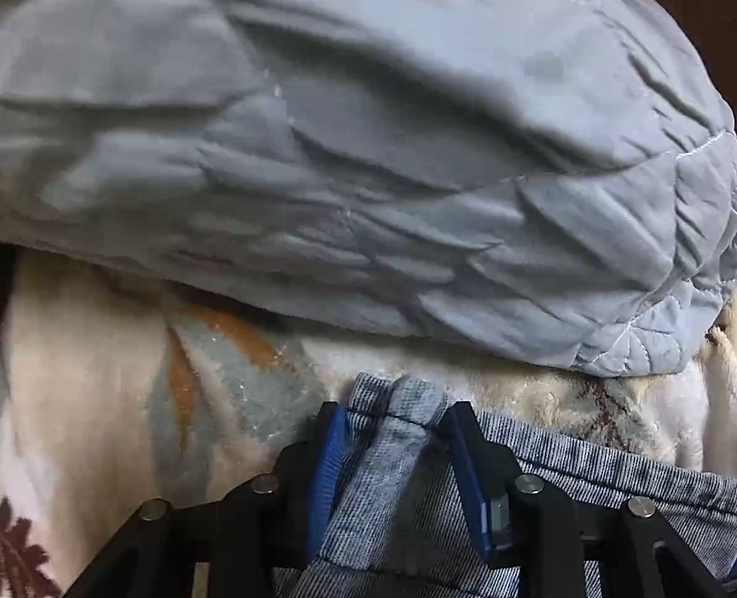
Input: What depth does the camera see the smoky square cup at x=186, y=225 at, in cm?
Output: This photo doesn't show any smoky square cup.
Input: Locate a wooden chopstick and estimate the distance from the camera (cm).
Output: The camera can't see the wooden chopstick from here.
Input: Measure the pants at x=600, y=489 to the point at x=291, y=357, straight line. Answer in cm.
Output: About 12.0cm.
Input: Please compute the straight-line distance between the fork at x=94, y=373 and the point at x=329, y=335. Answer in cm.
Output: I can't answer that: there isn't a fork in the photo.
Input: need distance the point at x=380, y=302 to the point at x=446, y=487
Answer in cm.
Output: Roughly 6.2cm in a straight line.
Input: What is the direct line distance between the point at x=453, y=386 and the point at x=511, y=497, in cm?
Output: Roughly 6.6cm.
